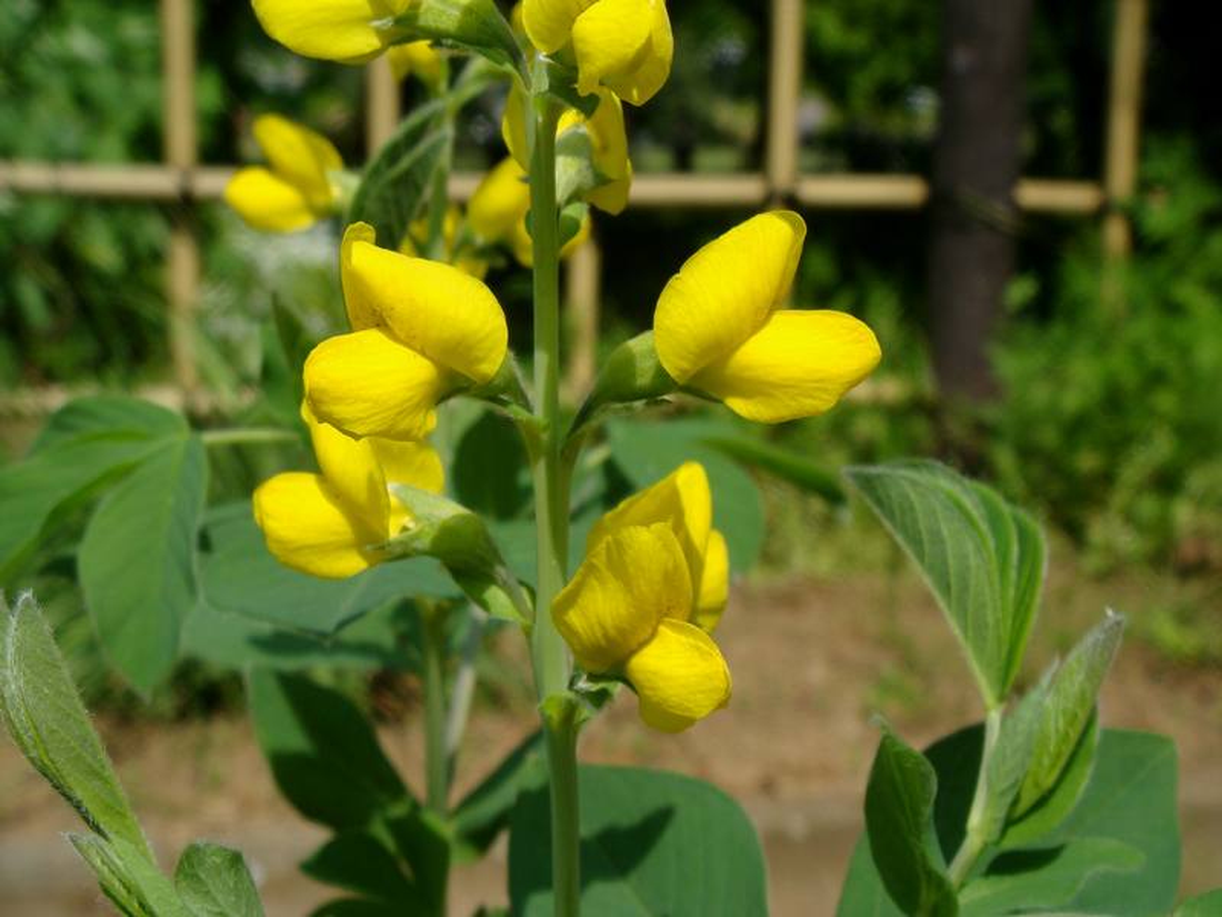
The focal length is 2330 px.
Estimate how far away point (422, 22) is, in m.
0.248
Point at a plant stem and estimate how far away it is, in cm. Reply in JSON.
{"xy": [436, 708], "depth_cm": 32.8}
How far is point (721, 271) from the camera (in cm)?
24.0
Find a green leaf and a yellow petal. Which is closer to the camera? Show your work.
Green leaf: at (145, 560), depth ≈ 31.8 cm
Yellow petal: at (793, 366), depth ≈ 24.8 cm
Comparison: 24.8 < 31.8
Closer: yellow petal
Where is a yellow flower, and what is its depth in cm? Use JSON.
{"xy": [656, 599], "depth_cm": 23.9}
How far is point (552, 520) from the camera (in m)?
0.248
